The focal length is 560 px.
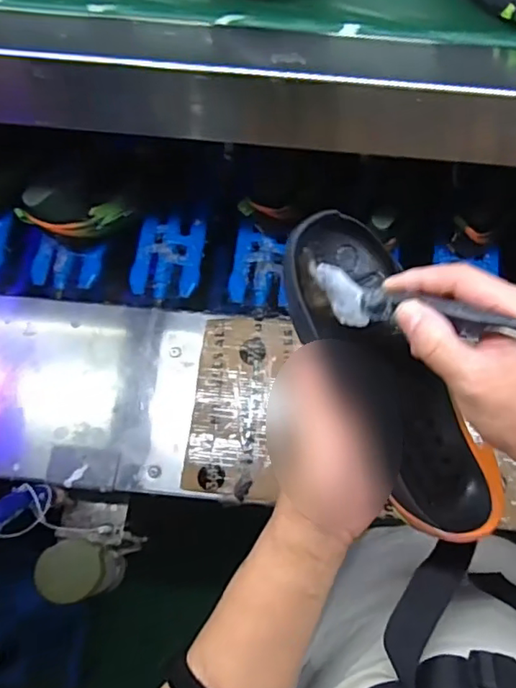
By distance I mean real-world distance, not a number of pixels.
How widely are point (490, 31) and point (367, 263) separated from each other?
179 millimetres

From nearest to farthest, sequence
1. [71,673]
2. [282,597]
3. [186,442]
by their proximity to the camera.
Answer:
[282,597]
[186,442]
[71,673]

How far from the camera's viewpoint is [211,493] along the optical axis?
2.321 ft

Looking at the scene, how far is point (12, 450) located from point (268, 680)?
53.9 cm

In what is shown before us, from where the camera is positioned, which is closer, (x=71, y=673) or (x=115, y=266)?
(x=115, y=266)

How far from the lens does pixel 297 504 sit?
0.37 meters

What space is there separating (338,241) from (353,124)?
50.9 cm

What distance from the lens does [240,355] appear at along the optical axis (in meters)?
0.75

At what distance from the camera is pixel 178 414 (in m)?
0.75

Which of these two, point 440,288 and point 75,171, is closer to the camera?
point 440,288

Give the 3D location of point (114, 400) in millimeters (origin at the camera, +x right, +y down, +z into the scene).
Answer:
(-178, 76, 779)

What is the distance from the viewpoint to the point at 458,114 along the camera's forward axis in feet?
2.51

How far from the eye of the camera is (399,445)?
382 millimetres

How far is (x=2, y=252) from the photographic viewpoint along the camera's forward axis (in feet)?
2.99

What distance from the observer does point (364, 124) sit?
82.1 centimetres

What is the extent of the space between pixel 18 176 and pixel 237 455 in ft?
1.57

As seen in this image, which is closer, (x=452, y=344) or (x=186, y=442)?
(x=452, y=344)

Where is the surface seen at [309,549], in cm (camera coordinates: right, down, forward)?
(3.5, 13.6, 36.4)

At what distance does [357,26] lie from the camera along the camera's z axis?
39.8 centimetres

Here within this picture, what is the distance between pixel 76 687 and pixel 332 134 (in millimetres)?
1296

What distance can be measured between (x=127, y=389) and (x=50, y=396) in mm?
100

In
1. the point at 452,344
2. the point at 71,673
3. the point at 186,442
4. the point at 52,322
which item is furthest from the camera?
the point at 71,673

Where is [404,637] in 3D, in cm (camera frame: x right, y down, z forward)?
(9.2, 18.5, 33.5)
